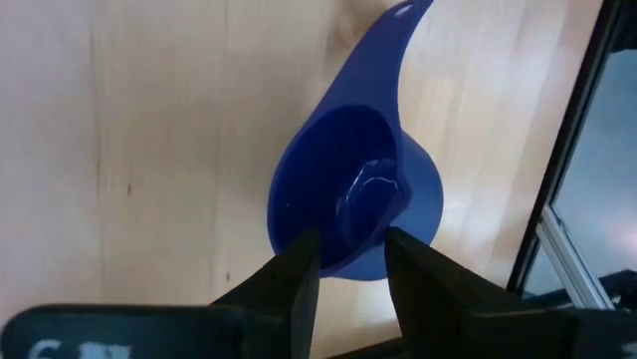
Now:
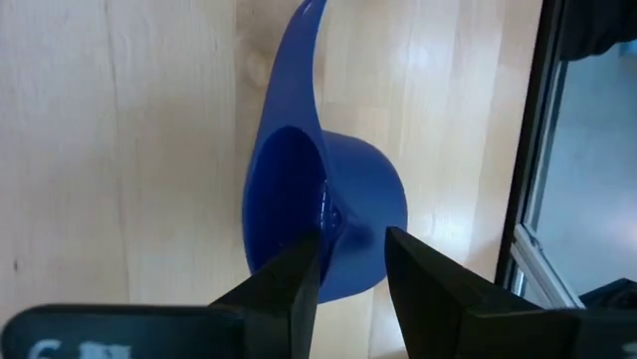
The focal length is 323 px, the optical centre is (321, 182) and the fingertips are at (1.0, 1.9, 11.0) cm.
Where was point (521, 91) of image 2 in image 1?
[573, 73]
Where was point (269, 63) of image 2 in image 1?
[359, 30]
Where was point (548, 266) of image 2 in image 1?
[572, 247]
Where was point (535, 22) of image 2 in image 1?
[597, 8]
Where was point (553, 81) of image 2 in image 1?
[600, 73]
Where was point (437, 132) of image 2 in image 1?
[490, 108]
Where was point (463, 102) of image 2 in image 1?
[518, 81]
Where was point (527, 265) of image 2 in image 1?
[550, 244]
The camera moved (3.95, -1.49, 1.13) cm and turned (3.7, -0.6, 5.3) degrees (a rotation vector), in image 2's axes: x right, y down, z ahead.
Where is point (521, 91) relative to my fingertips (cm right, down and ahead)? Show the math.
In image 1: (573, 73)
Lens distortion: small
With the camera's turn undone = (573, 73) rotated by (-3.7, 0.6, -5.3) degrees = (563, 73)
Parallax in x = 563 - 521 = 42 px
Pixels from centre = 563 - 321 = 242 px
Depth = (focal length · move right - pixels from centre · move ahead) / parallax = (323 · 3.95 - 242 · 1.13) / 42 = (1275.85 - 273.46) / 42 = 1002.39 / 42 = 23.9 cm
Right of the camera = (x - centre x) · depth / focal length = (521 - 321) · 23.9 / 323 = 14.8 cm
Down from the camera = (y - centre y) · depth / focal length = (91 - 182) · 23.9 / 323 = -6.7 cm
From the fingertips = (right, down, depth) - fingertips = (14.8, -6.7, 23.9) - (1.0, 1.9, 11.0) = (13.8, -8.6, 12.9) cm
Between the fingers? no
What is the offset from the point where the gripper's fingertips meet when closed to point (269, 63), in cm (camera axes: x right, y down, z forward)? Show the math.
In image 1: (359, 30)
Lens distortion: small
With the camera's turn undone = (359, 30) rotated by (-3.7, 0.6, -5.3) degrees = (348, 52)
Parallax in x = 348 - 269 = 79 px
Pixels from centre = 348 - 321 = 27 px
Depth = (focal length · move right - pixels from centre · move ahead) / parallax = (323 · 3.95 - 27 · 1.13) / 79 = (1275.85 - 30.51) / 79 = 1245.34 / 79 = 15.8 cm
Right of the camera = (x - centre x) · depth / focal length = (269 - 321) · 15.8 / 323 = -2.5 cm
Down from the camera = (y - centre y) · depth / focal length = (63 - 182) · 15.8 / 323 = -5.8 cm
From the fingertips = (right, down, depth) - fingertips = (-2.5, -5.8, 15.8) - (1.0, 1.9, 11.0) = (-3.5, -7.7, 4.8) cm
Between the fingers? no
